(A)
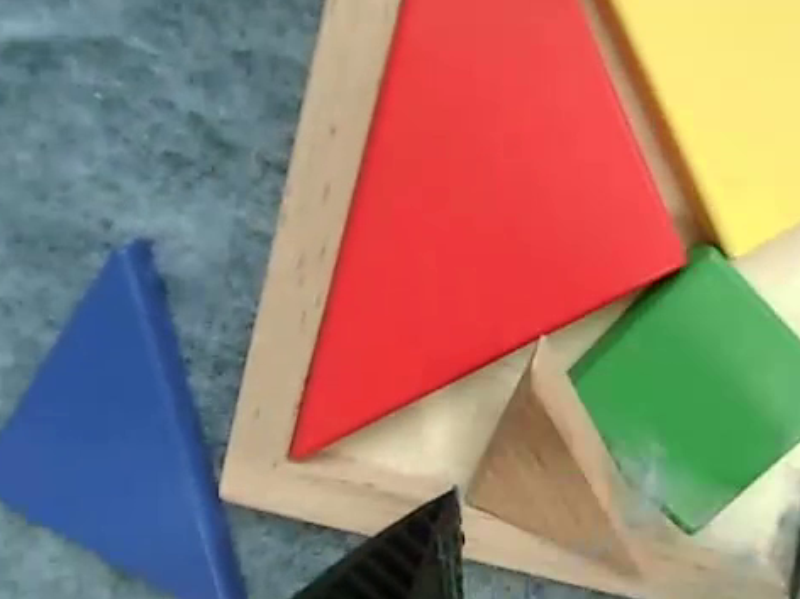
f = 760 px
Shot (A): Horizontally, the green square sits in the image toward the right.
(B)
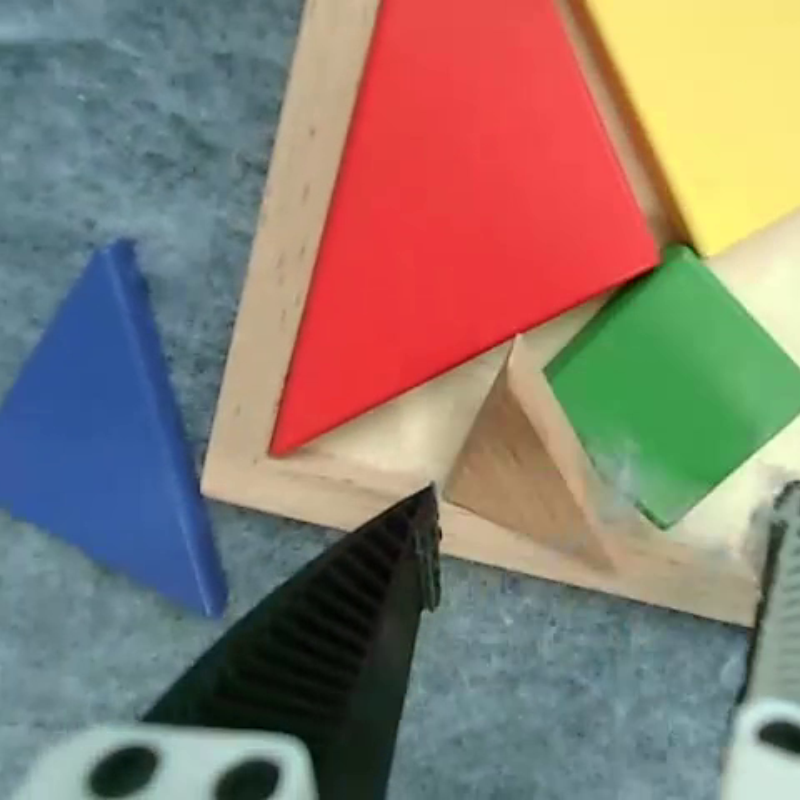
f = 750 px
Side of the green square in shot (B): right.
